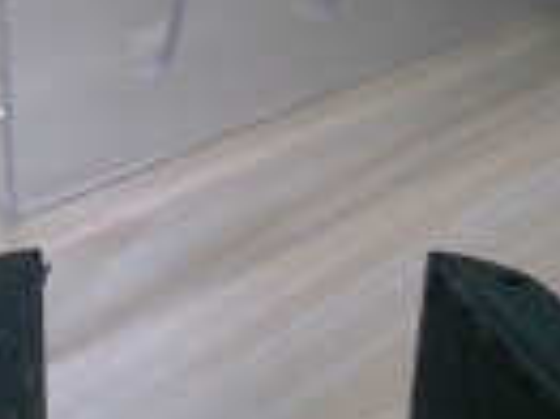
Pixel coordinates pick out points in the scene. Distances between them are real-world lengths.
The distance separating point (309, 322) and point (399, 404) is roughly 2.2 cm.
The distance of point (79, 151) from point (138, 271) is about 2.5 cm.
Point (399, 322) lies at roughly 18.1 cm from the camera.
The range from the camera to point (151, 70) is 17.0 cm.
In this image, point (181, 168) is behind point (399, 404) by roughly 2.5 cm.
